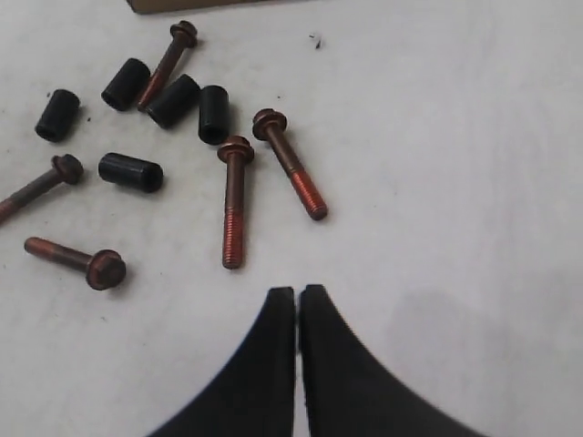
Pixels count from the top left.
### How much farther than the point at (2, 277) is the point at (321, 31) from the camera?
About 6.9 cm

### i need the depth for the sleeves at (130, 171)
About 25.1 cm

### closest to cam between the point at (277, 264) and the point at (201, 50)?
The point at (277, 264)

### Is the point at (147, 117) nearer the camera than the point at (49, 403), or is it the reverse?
The point at (49, 403)

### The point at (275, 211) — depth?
About 23.2 cm

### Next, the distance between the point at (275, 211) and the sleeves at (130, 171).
About 8.7 cm

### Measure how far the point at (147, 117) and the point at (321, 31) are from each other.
About 13.2 cm

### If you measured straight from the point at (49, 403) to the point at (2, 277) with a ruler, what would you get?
About 8.2 cm

